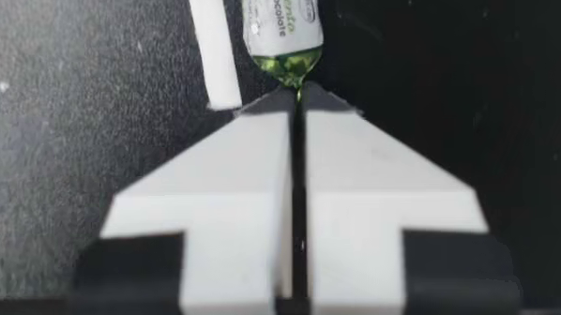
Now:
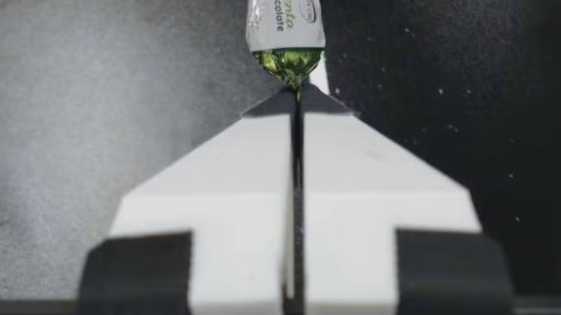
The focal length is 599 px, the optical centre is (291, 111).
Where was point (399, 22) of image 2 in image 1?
out of view
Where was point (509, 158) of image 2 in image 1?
out of view
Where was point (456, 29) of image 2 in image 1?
out of view
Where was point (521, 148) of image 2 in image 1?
out of view
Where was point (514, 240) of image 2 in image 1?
out of view
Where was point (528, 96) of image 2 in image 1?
out of view
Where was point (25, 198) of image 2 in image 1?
out of view
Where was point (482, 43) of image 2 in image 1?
out of view
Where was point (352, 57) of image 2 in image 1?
out of view
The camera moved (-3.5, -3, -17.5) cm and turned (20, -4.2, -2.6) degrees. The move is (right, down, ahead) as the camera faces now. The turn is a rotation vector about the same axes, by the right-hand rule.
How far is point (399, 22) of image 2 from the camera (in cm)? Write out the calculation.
Same point in image 1: out of view, so can't triangulate
Depth by eye ≈ 33.8 cm
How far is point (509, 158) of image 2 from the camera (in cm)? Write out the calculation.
Same point in image 1: out of view, so can't triangulate
Depth by eye ≈ 31.9 cm
